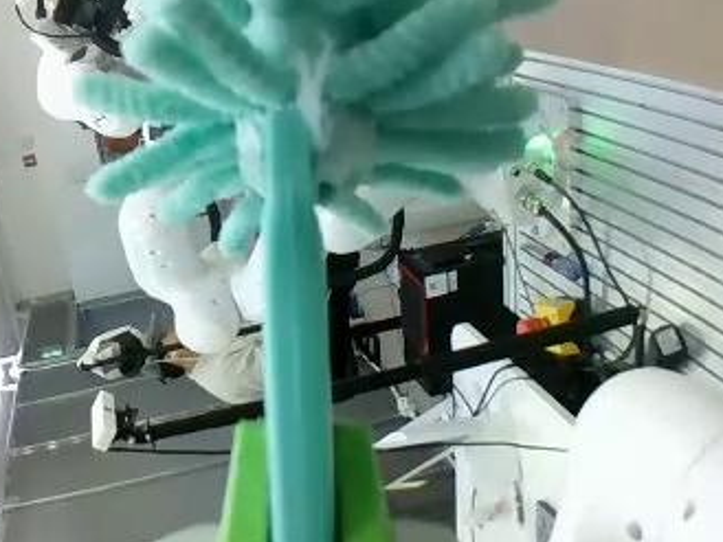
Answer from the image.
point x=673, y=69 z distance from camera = 680 millimetres
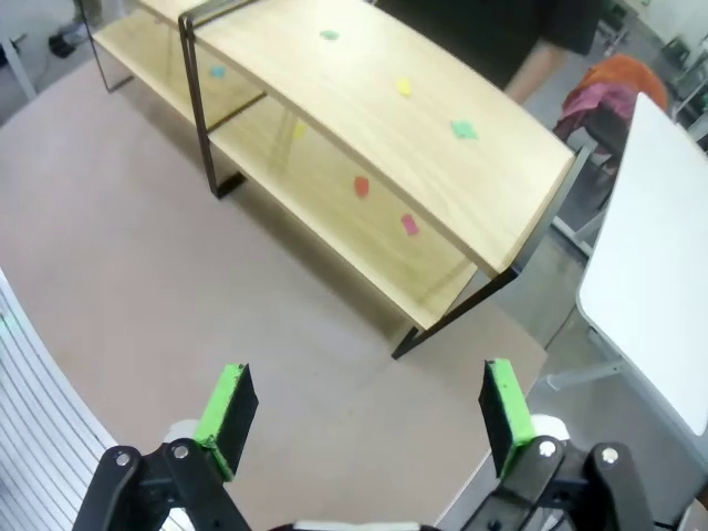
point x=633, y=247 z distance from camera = 772 millimetres
